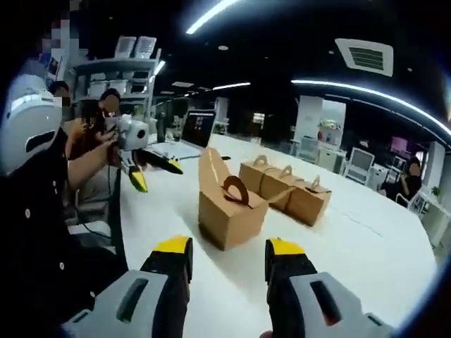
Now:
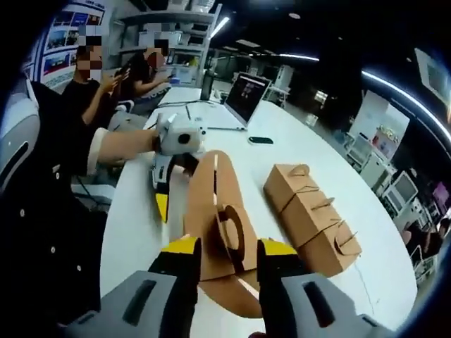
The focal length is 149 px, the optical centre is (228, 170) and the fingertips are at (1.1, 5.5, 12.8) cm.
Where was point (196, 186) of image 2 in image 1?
[202, 169]
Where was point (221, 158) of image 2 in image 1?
[212, 151]
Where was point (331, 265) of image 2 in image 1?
[313, 202]
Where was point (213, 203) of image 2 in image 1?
[216, 180]
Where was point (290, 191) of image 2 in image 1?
[259, 173]
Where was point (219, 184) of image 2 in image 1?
[217, 168]
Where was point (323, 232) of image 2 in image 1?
[294, 186]
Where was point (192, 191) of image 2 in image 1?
[200, 173]
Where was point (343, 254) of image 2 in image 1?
[318, 192]
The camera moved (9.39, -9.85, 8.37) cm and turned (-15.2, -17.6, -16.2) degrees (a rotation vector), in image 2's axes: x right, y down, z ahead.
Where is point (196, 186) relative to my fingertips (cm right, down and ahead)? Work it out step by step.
In image 1: (202, 169)
Lens distortion: small
Corrected for the turn = (202, 169) rotated by (15.2, 17.6, 16.2) degrees = (255, 128)
Disparity in x = 255 - 196 = 59 px
Pixels from centre = 255 - 228 = 27 px
Depth = (focal length * move right - pixels from centre * move ahead) / disparity = (149 * 9.39 - 27 * 8.37) / 59 = (1399.11 - 225.99) / 59 = 1173.12 / 59 = 19.9 cm
Right of the camera ≈ -4.4 cm
Down from the camera ≈ 2.2 cm
From the fingertips = (right, down, depth) - fingertips = (-4.4, 2.2, 19.9) - (1.1, 5.5, 12.8) = (-5.5, -3.3, 7.1) cm
Would the fingertips close on that exact spot? no
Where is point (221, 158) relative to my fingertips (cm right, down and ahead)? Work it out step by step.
In image 1: (212, 151)
Lens distortion: small
Corrected for the turn = (212, 151) rotated by (15.2, 17.6, 16.2) degrees = (271, 110)
Disparity in x = 271 - 221 = 50 px
Pixels from centre = 271 - 228 = 43 px
Depth = (focal length * move right - pixels from centre * move ahead) / disparity = (149 * 9.39 - 43 * 8.37) / 50 = (1399.11 - 359.91) / 50 = 1039.2 / 50 = 20.8 cm
Right of the camera = (x - centre x) * depth / focal length = (221 - 228) * 20.8 / 149 = -1.0 cm
Down from the camera = (y - centre y) * depth / focal length = (158 - 170) * 20.8 / 149 = -1.7 cm
From the fingertips = (right, down, depth) - fingertips = (-1.0, -1.7, 20.8) - (1.1, 5.5, 12.8) = (-2.1, -7.2, 8.0) cm
Would the fingertips close on that exact spot? no
